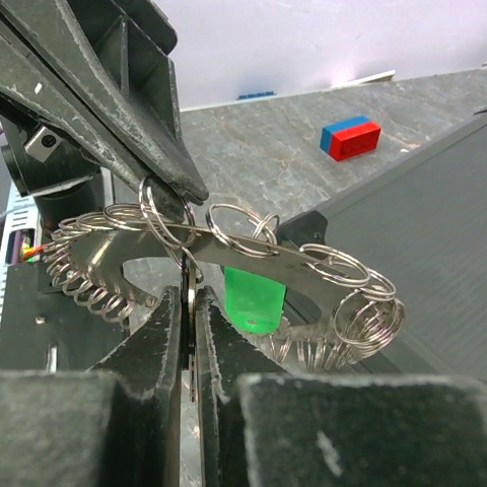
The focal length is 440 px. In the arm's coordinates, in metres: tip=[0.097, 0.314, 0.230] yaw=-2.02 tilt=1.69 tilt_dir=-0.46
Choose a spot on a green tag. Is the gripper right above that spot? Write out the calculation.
Green tag: pixel (255, 294)
Where the gripper would land: (190, 294)
Gap right in the picture ≈ 0.022 m
Gap up in the picture ≈ 0.001 m
Picture right, in the arm's axes = (cos(yaw), sin(yaw)) = (cos(-2.02), sin(-2.02)) = (-0.434, -0.901)
Picture up, in the arm's axes = (-sin(yaw), cos(yaw)) = (0.901, -0.434)
Move = gap right * picture right + gap up * picture up = 0.022 * (-0.434, -0.901) + 0.001 * (0.901, -0.434) = (-0.009, -0.020) m
New position = tip + move = (0.097, 0.314) + (-0.009, -0.020) = (0.088, 0.294) m
Distance to move = sqrt((-0.009)^2 + (-0.020)^2) = 0.022 m
Lined up (within 0.02 m)? 0.022 >= 0.02, so no
